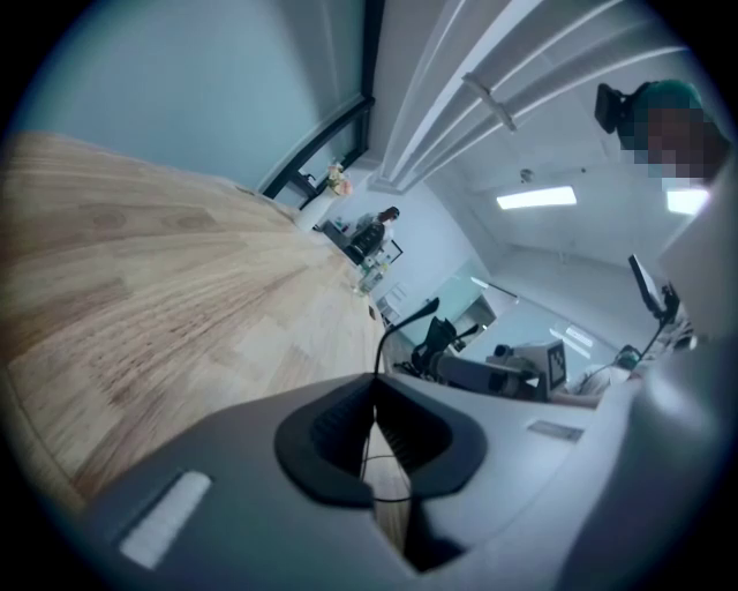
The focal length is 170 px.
Query: The point at <331, 225> nearer to the lens than the point at <416, 255>?
Result: Yes
Query: Which of these two is further from the camera: the point at <311, 277>, the point at <337, 202>?
Result: The point at <337, 202>
Query: The point at <464, 244> — depth?
Result: 3.43 meters
Query: What depth does the camera see the point at <503, 306> at?
Result: 3.03 meters
Query: Along the viewing direction, how far away is the point at <526, 311>?
Result: 2.45 meters
